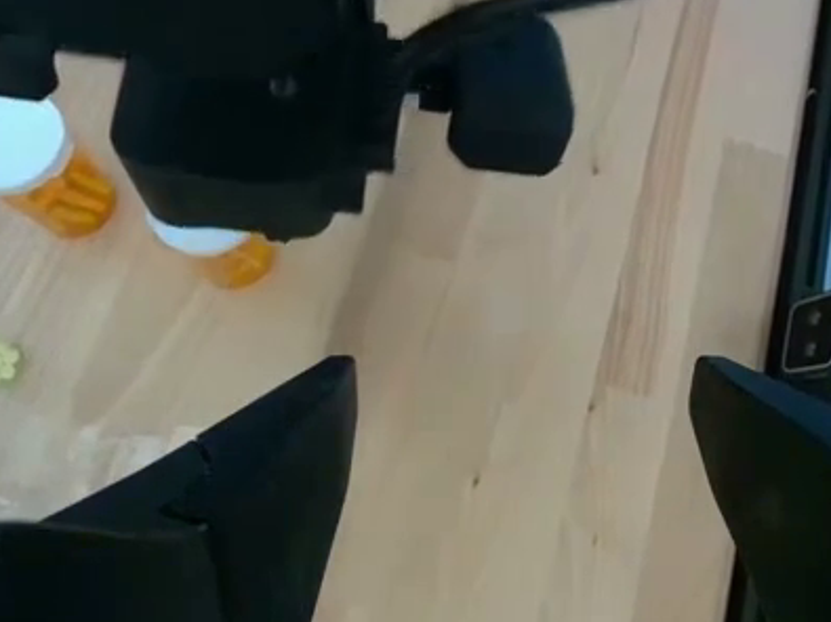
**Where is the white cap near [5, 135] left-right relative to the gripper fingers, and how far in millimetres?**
195 mm left

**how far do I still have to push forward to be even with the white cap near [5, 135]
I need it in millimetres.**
180 mm

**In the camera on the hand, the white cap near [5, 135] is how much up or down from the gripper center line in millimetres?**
16 mm up

